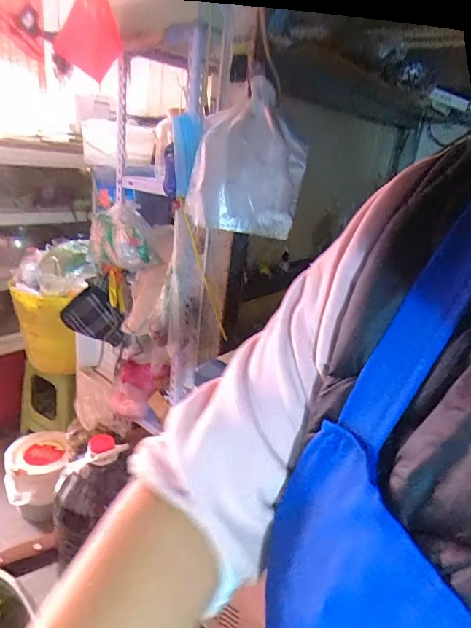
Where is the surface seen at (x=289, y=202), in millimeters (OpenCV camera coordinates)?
(118, -243, 927)

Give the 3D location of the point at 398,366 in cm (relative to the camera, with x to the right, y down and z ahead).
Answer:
(7.4, 2.4, 19.4)

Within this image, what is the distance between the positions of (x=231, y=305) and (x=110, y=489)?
600 millimetres

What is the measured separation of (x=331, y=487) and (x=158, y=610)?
132mm

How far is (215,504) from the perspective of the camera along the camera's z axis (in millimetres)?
253

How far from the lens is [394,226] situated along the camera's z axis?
22.2 cm

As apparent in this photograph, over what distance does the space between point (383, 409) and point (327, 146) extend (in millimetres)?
1121

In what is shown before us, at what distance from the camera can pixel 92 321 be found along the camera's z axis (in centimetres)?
119.0

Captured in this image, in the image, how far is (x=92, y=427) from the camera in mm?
1311

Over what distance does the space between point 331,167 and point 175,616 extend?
121.7 cm

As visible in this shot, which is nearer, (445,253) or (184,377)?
(445,253)

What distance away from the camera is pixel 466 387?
167 millimetres

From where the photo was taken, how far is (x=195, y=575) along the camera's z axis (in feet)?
0.857

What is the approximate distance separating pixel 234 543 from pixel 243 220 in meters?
0.731

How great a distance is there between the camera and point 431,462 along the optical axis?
0.541ft

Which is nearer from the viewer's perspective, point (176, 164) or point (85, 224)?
point (176, 164)

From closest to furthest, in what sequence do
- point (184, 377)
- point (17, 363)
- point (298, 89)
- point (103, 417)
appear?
point (298, 89) → point (184, 377) → point (103, 417) → point (17, 363)

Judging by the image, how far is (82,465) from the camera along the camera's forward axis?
1.160m

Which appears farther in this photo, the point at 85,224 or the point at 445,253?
the point at 85,224

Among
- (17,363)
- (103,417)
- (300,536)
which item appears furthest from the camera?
(17,363)

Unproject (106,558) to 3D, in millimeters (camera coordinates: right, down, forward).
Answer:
(-75, 141, 246)

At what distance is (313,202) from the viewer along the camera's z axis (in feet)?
4.100

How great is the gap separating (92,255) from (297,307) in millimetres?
1013
